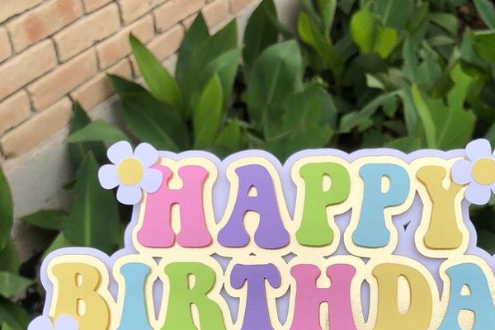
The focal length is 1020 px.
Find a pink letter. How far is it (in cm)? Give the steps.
Location: (187, 211)
Opposite edges: (162, 247), (194, 165)
Span in the image = √((194 − 162)² + (247 − 165)²) = 88 px
Physical span ≈ 2.9 cm
Depth = focal length × physical span / span in the image = 1020 × 2.9 / 88 = 33.6 cm
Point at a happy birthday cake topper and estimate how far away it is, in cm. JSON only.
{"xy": [308, 267], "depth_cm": 33.6}
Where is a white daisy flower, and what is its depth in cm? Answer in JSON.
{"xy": [485, 172], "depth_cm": 33.1}
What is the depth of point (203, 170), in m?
0.338
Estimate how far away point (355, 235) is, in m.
0.334
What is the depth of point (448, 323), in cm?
33.2
